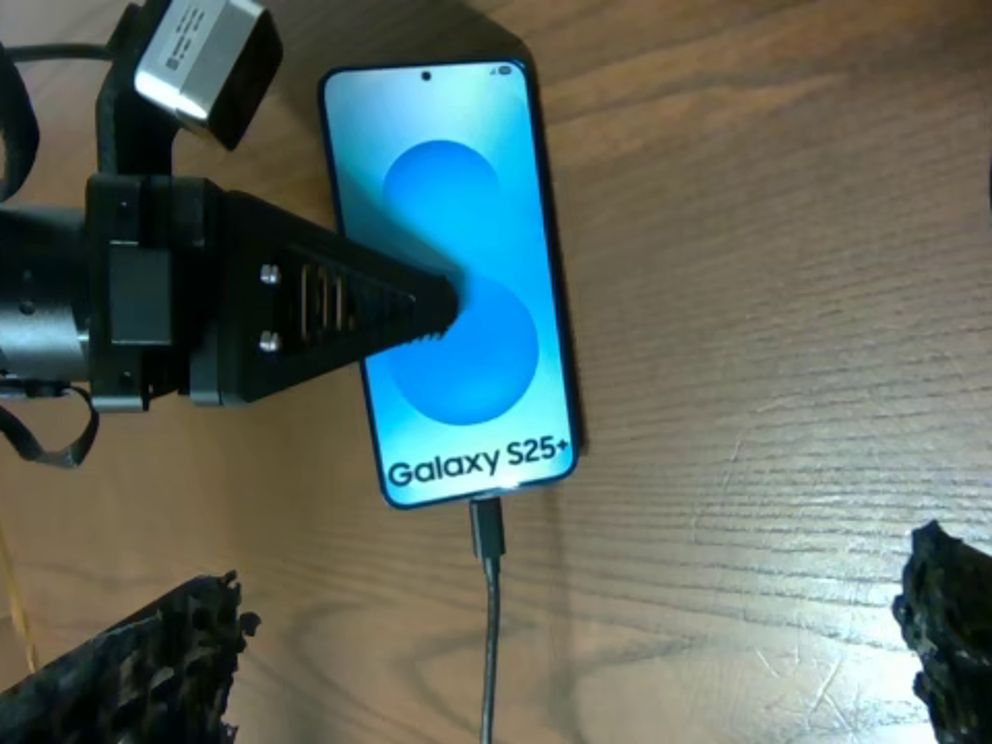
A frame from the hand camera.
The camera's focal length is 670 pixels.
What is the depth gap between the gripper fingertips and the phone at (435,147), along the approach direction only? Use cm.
about 18.1 cm
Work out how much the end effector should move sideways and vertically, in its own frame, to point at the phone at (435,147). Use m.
left: 0.040 m; up: 0.044 m
